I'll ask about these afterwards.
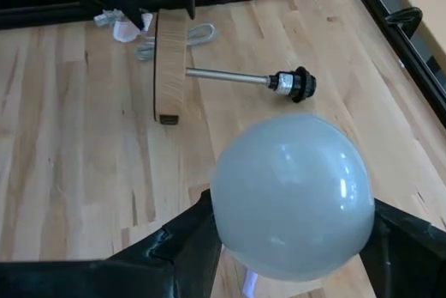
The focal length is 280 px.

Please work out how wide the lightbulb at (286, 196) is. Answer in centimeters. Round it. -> ~5 centimetres.
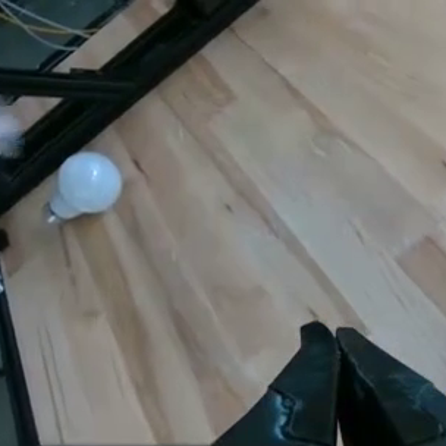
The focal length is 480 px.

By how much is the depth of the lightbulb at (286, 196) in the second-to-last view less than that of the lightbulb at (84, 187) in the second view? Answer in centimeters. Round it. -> 37 centimetres.
